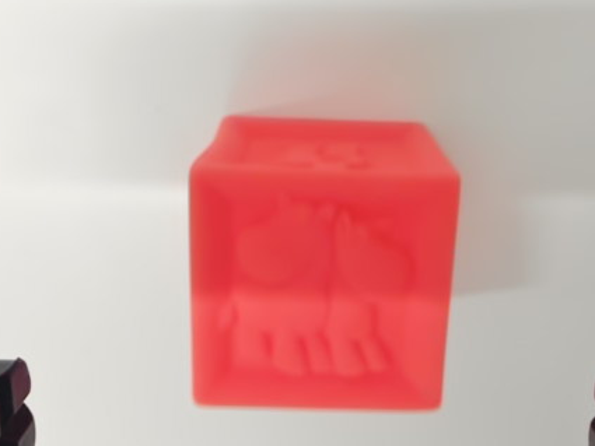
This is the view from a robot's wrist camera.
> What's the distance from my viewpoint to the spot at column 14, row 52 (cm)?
It's about 19 centimeters away.
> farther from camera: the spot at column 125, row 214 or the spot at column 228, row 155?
Looks like the spot at column 125, row 214.
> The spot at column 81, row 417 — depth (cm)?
Estimated at 22 centimeters.
